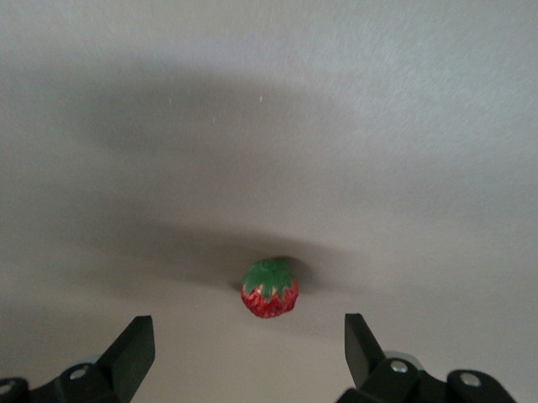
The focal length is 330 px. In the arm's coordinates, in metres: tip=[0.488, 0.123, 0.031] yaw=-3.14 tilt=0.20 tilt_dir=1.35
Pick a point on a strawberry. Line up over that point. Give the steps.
Strawberry: at (270, 290)
Where the gripper would land: (251, 308)
Error right in the picture ~ 0.010 m
Error up in the picture ~ 0.010 m
Picture right, in the arm's axes = (cos(yaw), sin(yaw)) = (cos(-3.14), sin(-3.14)) = (-1.000, -0.002)
Picture up, in the arm's axes = (-sin(yaw), cos(yaw)) = (0.002, -1.000)
Move = error right * picture right + error up * picture up = 0.010 * (-1.000, -0.002) + 0.010 * (0.002, -1.000) = (-0.010, -0.010) m
New position = tip + move = (0.488, 0.123) + (-0.010, -0.010) = (0.478, 0.113) m
Length of the move = sqrt((-0.010)**2 + (-0.010)**2) = 0.014 m
Lined up before the move (within 0.02 m)? 0.014 < 0.02, so yes
